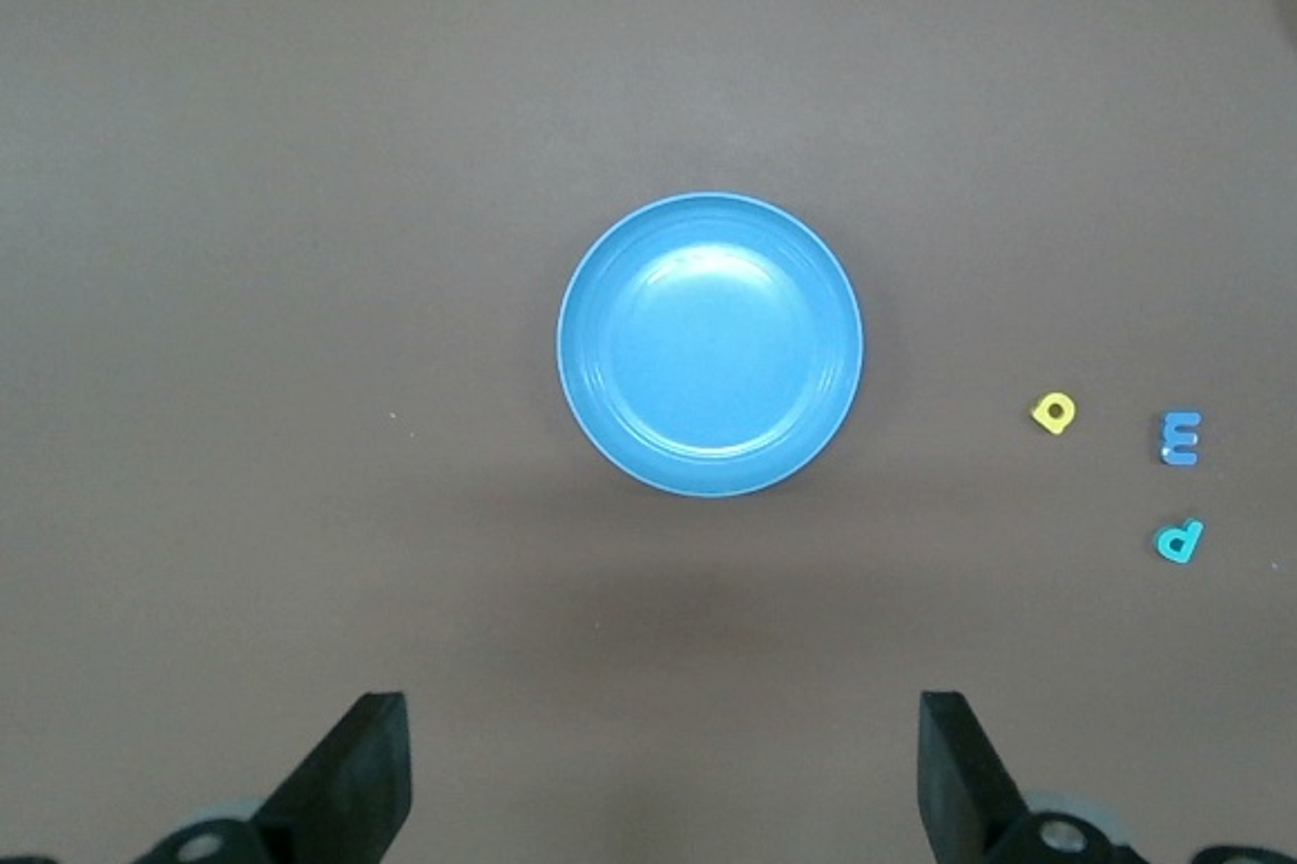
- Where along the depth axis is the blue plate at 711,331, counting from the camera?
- 57.7cm
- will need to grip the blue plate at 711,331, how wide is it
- 19.4cm
